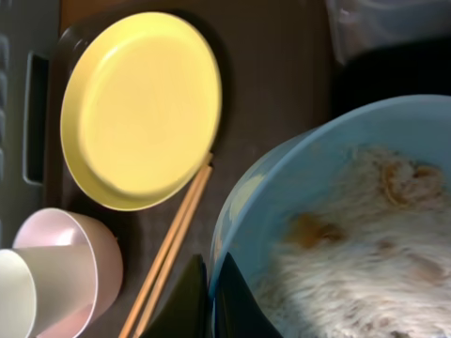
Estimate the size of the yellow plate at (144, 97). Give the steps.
Actual span ≈ 18.4 cm
Edges: (96, 200), (185, 22)
Span in the image = sqrt((185 - 96)^2 + (200 - 22)^2) = 199 px
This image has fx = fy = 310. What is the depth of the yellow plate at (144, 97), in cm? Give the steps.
Distance from the camera = focal length * actual span / span in the image = 310 * 18.4 / 199 = 28.7 cm
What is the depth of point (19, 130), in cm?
32.6
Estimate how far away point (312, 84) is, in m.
0.229
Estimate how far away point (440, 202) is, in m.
0.114
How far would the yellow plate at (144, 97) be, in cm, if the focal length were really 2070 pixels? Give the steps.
Distance from the camera = focal length * actual span / span in the image = 2070 * 18.4 / 199 = 191.4 cm
